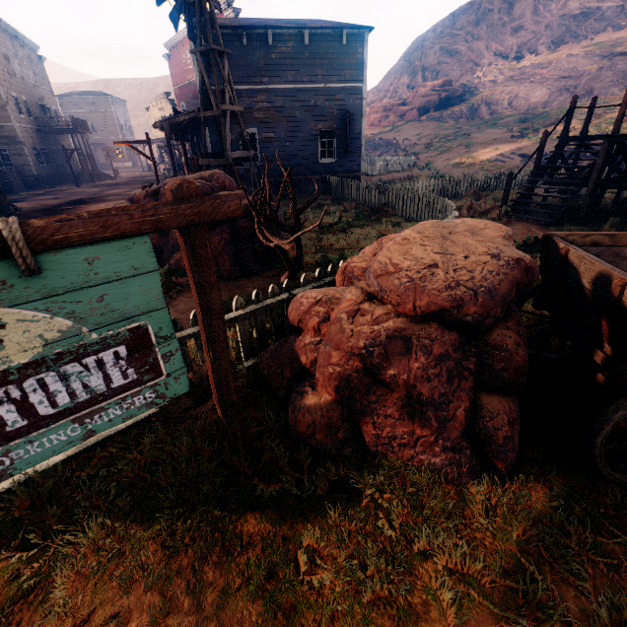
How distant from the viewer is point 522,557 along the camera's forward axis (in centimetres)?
216

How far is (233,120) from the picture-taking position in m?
15.3

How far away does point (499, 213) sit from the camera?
10.7 m

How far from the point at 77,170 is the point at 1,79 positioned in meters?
13.4

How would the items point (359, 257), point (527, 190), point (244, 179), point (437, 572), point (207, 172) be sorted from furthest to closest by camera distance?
point (244, 179), point (527, 190), point (207, 172), point (359, 257), point (437, 572)

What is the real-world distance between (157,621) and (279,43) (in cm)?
1876

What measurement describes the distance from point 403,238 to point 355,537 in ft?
8.23

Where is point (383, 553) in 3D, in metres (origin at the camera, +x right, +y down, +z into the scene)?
(0.49, 1.68, 2.22)

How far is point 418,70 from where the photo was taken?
57.6 metres

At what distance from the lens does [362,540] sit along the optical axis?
225 centimetres

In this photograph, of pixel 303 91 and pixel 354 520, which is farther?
pixel 303 91

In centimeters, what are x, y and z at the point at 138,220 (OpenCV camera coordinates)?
(-94, -50, 169)

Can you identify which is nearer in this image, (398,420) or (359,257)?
(398,420)

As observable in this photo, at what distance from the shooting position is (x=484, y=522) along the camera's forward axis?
232 centimetres

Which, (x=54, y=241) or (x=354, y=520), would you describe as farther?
(x=354, y=520)

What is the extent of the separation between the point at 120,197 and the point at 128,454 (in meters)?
22.5

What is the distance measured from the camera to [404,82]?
58.2 metres

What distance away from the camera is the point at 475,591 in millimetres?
2012

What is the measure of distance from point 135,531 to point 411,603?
1.98 metres

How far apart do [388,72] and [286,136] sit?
216 feet

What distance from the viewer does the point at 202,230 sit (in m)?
1.98

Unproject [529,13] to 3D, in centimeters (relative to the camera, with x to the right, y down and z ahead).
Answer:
(3539, -4914, 5158)

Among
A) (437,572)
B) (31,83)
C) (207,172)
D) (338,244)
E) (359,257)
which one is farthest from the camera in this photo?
(31,83)
